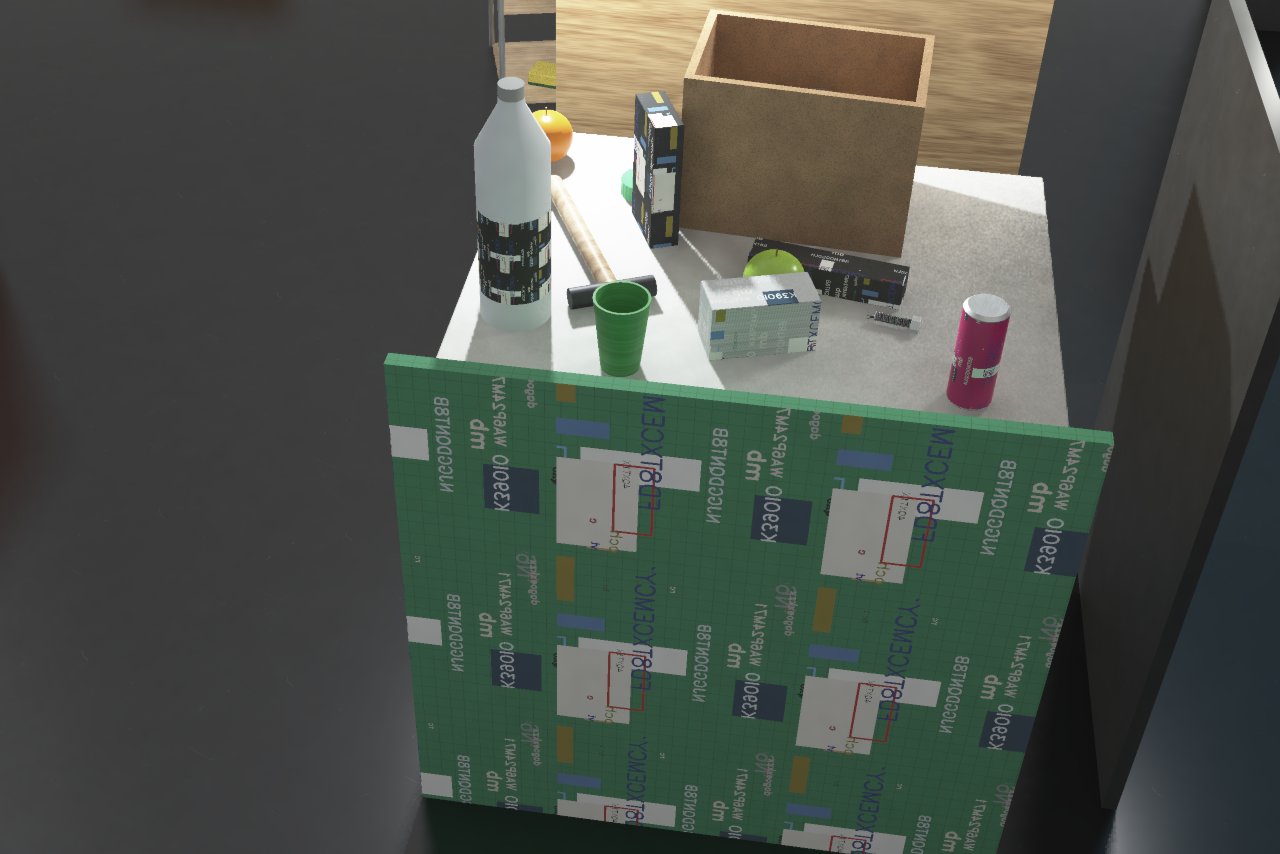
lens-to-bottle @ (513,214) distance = 1.85 m
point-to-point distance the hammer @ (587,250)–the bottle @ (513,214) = 0.22 m
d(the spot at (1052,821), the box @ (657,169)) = 1.03 m
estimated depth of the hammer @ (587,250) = 2.06 m
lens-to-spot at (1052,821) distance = 2.19 m
